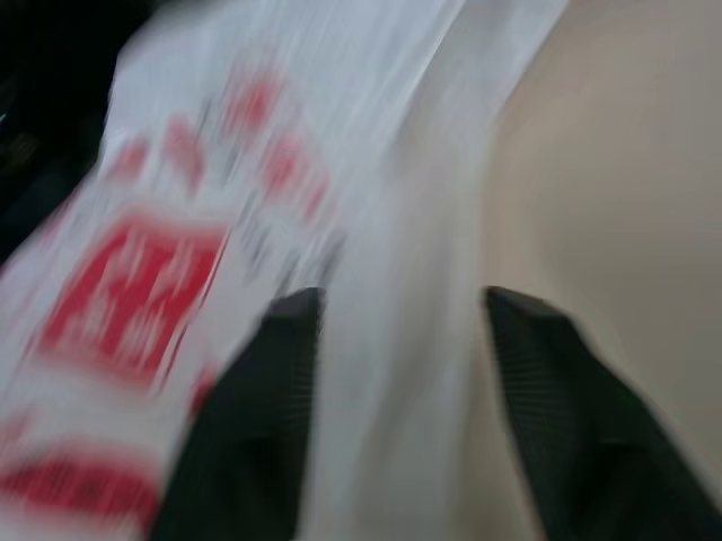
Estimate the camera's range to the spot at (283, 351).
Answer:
7.3 centimetres.
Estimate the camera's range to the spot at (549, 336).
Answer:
7.6 centimetres.
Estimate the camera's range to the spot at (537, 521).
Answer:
7.6 centimetres.
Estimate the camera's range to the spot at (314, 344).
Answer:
8.4 centimetres.
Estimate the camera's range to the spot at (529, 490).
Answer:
8.1 centimetres.
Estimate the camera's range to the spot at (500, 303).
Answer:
9.3 centimetres.
